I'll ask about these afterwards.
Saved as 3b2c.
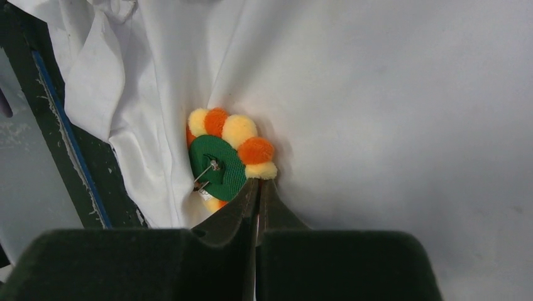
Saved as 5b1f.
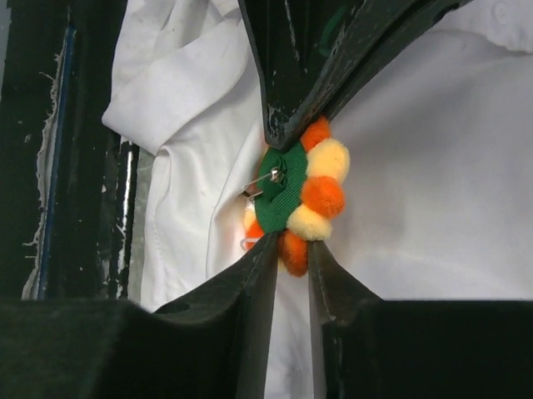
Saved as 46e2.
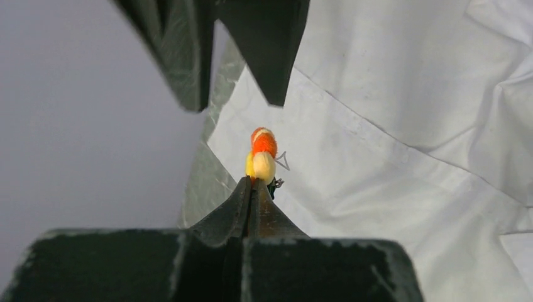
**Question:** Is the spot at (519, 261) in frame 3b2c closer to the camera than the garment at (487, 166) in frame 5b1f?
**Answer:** yes

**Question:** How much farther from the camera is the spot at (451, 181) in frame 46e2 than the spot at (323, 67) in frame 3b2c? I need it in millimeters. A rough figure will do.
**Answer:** 171mm

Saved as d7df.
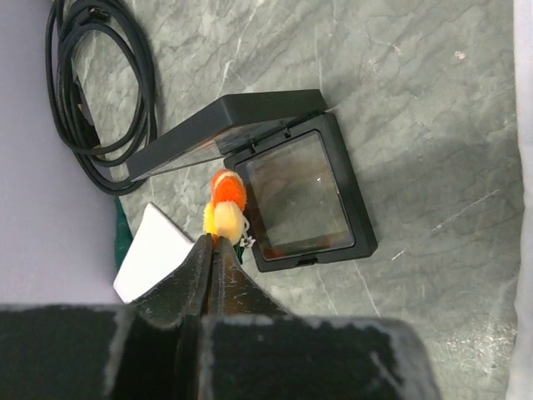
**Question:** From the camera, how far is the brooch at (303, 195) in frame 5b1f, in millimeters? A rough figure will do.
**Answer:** about 135mm

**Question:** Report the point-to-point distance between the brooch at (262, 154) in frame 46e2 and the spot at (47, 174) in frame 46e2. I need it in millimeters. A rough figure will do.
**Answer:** about 554mm

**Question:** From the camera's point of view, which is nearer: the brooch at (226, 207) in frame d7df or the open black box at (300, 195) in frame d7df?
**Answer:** the brooch

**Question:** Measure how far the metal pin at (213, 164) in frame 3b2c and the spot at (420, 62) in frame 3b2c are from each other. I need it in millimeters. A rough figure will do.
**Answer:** about 107mm

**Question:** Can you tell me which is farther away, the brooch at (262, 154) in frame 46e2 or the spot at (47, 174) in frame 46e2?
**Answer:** the spot at (47, 174) in frame 46e2

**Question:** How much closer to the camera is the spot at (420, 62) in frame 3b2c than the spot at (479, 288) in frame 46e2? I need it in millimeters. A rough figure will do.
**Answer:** 159mm

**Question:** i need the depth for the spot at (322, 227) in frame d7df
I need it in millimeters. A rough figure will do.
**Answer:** about 185mm

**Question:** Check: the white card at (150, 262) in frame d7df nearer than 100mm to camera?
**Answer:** no

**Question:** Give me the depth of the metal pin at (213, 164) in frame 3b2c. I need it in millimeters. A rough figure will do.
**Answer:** about 148mm

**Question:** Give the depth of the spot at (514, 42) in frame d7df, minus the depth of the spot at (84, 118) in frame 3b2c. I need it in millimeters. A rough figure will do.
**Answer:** -72mm

